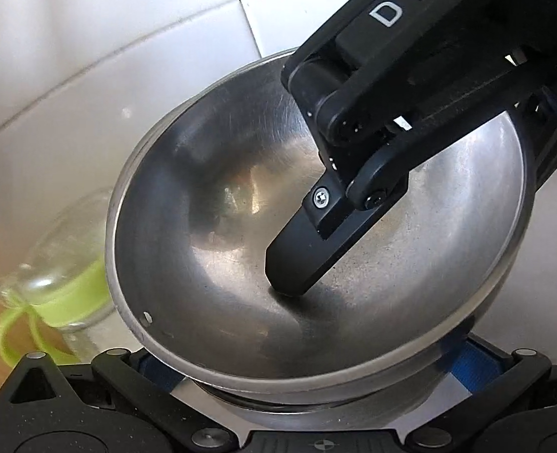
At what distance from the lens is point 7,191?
0.211 m

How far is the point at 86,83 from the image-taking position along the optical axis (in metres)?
0.208

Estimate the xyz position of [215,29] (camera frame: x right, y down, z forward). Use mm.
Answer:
(-45, -131, 224)

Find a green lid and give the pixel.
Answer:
(70, 293)

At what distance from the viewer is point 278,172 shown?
0.483ft

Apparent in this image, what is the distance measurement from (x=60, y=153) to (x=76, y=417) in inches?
8.19

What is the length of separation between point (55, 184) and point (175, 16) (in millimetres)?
137

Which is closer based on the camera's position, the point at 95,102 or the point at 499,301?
the point at 499,301

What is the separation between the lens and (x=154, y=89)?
0.744ft

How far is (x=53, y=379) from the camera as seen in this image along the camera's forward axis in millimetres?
73

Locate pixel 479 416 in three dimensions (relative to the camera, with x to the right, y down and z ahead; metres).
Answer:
(0.038, 0.037, 0.058)

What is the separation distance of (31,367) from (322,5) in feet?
0.895

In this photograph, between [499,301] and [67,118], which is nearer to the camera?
[499,301]

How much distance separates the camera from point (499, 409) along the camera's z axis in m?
0.058

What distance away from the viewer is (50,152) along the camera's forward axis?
215mm

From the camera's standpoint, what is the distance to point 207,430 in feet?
0.208

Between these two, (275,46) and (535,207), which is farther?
(275,46)

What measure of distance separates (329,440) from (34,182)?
0.814ft
